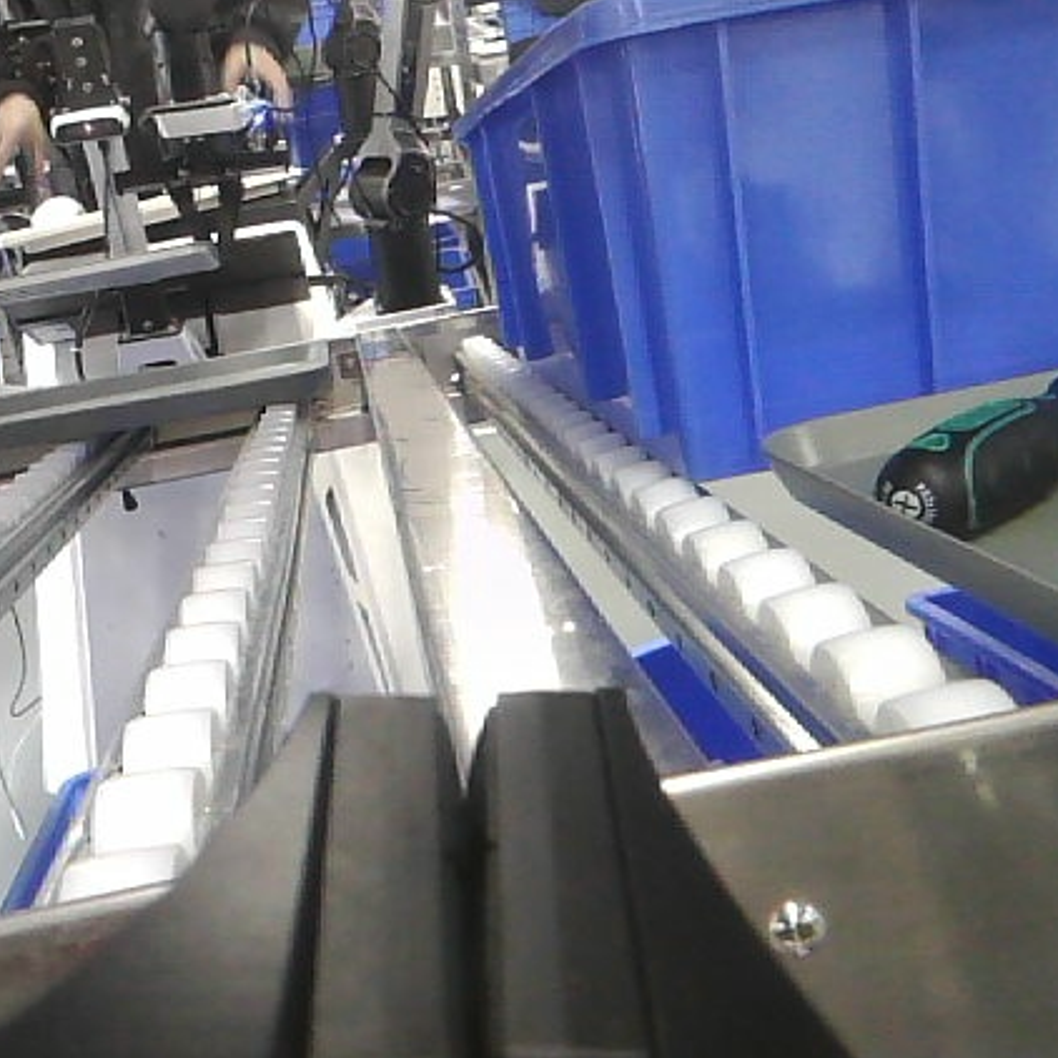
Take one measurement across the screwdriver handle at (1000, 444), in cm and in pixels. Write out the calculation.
Physical span ≈ 3.1 cm
Endpoints: (980, 404), (1031, 505)
Span in the image = √((1031 - 980)² + (505 - 404)²) = 113 px
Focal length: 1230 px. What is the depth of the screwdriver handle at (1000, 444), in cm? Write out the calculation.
Depth = focal length · physical span / span in the image = 1230 · 3.1 / 113 = 33.7 cm
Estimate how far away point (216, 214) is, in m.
1.270
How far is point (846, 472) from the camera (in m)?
0.419
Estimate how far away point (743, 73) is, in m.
0.419
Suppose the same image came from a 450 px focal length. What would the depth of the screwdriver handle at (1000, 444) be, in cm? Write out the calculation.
Depth = focal length · physical span / span in the image = 450 · 3.1 / 113 = 12.3 cm
